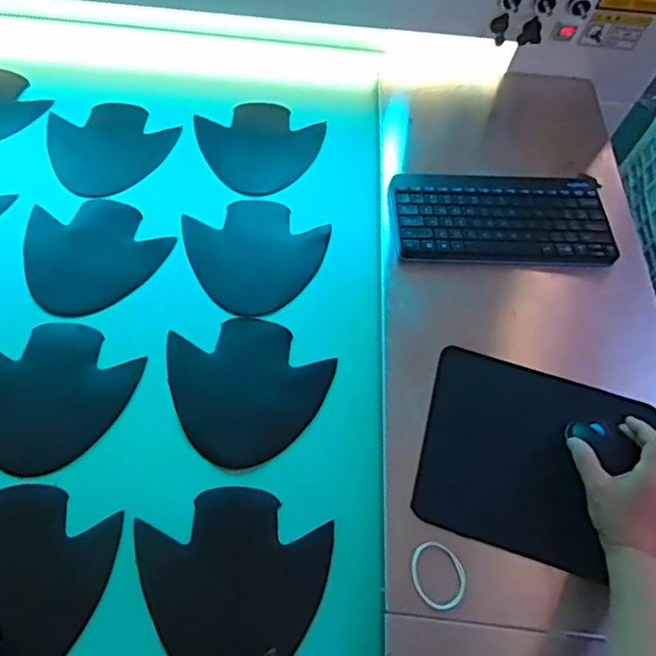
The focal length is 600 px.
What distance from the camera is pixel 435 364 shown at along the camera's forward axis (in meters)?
0.733

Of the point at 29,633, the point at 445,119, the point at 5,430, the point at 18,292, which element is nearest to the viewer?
the point at 29,633

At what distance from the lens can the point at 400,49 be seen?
3.343 feet

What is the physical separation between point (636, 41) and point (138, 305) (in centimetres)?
84.3

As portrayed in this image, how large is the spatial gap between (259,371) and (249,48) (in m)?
0.651

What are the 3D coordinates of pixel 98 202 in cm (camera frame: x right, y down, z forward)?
(-33.0, -17.9, 80.7)

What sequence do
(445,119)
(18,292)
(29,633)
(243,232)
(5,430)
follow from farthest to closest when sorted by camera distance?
(445,119)
(243,232)
(18,292)
(5,430)
(29,633)

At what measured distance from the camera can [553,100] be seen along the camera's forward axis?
1042 millimetres

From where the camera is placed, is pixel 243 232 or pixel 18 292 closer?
pixel 18 292

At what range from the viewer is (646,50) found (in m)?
0.973

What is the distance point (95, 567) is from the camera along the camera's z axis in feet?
1.946

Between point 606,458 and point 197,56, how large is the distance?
90.3cm

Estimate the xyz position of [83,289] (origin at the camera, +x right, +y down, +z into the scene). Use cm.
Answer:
(-32.0, -5.1, 73.9)

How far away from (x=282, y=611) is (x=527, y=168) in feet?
2.443

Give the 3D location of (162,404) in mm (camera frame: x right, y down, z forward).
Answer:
(-198, 88, 683)

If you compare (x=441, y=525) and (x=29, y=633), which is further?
(x=441, y=525)

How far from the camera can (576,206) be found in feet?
2.792

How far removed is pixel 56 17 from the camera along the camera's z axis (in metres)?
0.989

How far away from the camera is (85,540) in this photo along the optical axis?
23.63 inches

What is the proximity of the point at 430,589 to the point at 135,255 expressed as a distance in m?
0.527

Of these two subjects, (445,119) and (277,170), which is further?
(445,119)

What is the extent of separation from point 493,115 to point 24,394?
0.868m

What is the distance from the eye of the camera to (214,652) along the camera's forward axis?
58.0cm
